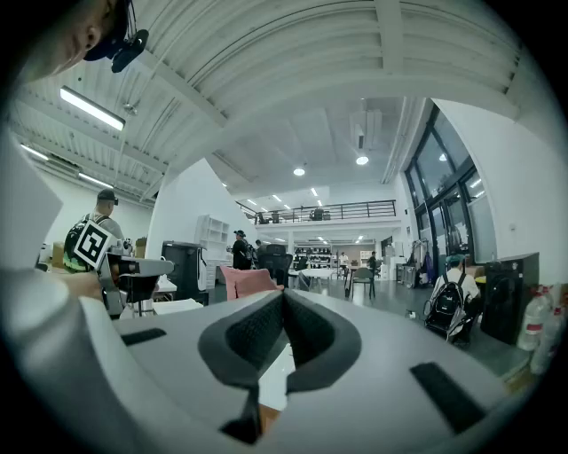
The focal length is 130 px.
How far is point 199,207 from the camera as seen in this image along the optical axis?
127.53 inches

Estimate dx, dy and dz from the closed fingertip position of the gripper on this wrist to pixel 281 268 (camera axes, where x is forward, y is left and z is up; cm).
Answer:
(181.9, 3.1, -58.5)

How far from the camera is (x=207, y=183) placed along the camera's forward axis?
11.542ft

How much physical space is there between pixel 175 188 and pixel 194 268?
152.2 centimetres

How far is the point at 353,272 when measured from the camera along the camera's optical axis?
299.0 centimetres

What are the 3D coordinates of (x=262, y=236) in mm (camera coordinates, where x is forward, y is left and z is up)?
(7707, 1290, -644)

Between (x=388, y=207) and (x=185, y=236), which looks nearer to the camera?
(x=185, y=236)

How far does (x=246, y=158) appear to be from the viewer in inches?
247.38

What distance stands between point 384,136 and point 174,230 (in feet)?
24.035

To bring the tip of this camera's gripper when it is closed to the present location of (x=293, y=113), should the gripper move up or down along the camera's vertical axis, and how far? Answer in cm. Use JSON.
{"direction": "up", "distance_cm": 115.4}

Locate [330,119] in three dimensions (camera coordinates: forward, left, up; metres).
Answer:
(3.940, -1.673, 3.844)

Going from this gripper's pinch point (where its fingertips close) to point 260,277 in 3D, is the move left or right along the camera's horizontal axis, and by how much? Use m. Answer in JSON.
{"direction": "left", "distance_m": 0.223}

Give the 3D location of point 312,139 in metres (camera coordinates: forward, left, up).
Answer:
(4.984, -1.196, 3.603)

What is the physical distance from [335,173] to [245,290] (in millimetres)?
6815

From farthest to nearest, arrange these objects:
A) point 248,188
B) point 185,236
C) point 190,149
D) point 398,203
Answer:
point 248,188 → point 398,203 → point 185,236 → point 190,149

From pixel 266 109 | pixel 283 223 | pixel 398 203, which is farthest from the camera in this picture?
pixel 283 223

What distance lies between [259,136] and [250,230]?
4035 mm

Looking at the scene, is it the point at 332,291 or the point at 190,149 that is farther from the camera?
the point at 332,291

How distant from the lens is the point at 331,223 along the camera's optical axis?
6.075 meters

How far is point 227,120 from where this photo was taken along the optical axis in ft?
4.157

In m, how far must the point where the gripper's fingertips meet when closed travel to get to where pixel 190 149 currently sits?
2.343

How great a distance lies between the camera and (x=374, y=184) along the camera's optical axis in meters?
5.789

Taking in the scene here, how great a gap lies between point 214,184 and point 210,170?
0.465 meters

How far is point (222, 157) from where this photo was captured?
6202 mm

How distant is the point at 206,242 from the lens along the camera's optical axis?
10.527ft

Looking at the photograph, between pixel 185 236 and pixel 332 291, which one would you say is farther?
pixel 332 291

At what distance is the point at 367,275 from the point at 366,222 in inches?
134.31
